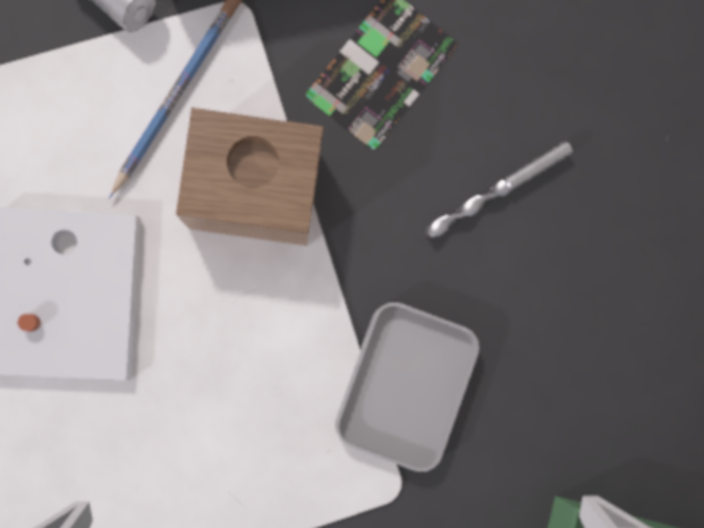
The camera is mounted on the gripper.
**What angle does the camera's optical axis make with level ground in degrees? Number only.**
80

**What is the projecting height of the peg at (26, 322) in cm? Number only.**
0.7

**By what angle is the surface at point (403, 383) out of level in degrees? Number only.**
0

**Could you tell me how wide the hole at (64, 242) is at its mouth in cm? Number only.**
1.5

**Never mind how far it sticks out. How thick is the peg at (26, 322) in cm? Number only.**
1.0

